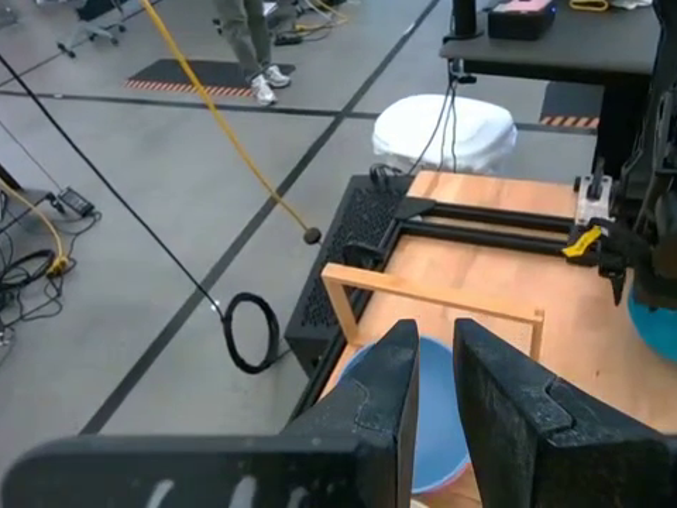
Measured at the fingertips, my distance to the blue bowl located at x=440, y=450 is 36 centimeters.
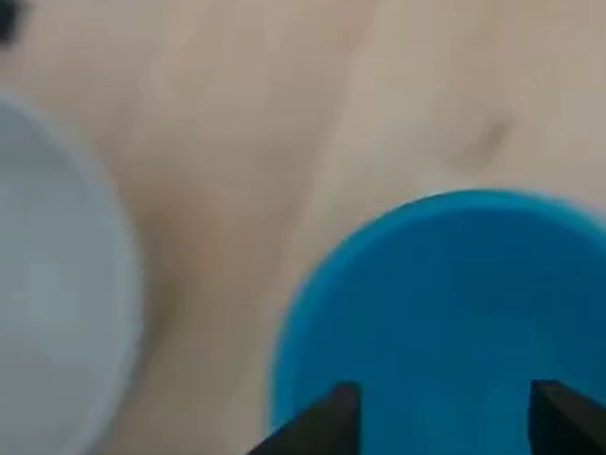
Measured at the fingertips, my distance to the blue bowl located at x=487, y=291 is 15 centimeters.
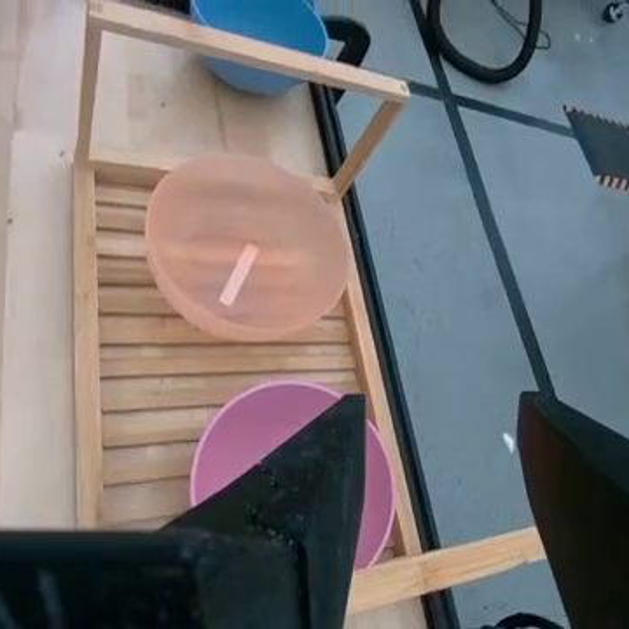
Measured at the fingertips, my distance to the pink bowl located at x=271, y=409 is 33 centimeters.
